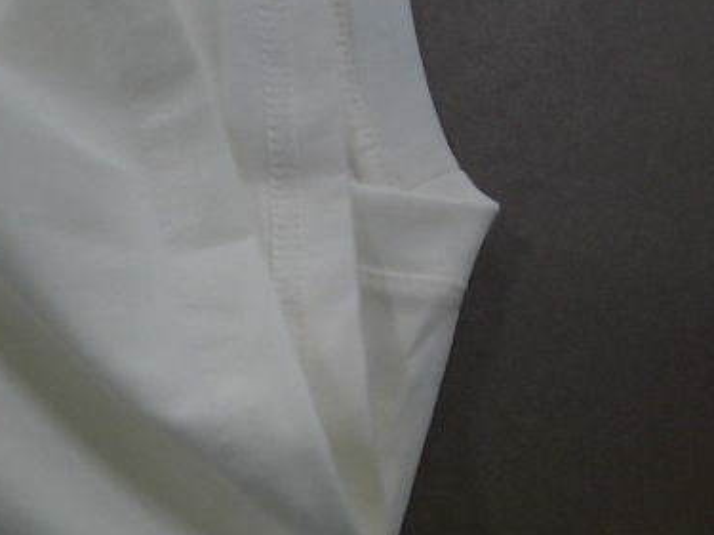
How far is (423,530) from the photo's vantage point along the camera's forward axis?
0.201 meters

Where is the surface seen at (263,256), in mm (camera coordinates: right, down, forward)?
(-23, -3, 214)

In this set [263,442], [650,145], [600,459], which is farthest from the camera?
[650,145]

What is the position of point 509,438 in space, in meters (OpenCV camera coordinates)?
(0.036, 0.041, 0.209)

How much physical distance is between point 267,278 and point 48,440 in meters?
0.063

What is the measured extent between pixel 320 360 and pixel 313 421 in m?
0.019

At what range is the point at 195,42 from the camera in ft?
0.741

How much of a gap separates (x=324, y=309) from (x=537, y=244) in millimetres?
57

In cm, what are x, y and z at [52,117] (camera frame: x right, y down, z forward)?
(-7.4, -3.7, 21.6)

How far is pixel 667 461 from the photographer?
0.211 m

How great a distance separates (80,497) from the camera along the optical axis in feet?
0.641

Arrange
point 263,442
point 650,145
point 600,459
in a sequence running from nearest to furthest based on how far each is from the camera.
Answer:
point 263,442 → point 600,459 → point 650,145

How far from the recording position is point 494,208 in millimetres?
224

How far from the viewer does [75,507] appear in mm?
194

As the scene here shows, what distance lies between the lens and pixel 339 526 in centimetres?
18.9

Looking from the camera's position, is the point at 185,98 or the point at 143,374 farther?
the point at 185,98

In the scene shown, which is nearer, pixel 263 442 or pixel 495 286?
pixel 263 442

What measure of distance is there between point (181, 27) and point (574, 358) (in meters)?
0.128

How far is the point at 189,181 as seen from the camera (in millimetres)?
218

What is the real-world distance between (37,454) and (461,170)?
0.406ft

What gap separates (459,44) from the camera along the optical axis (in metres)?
0.236

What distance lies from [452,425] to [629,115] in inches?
3.75
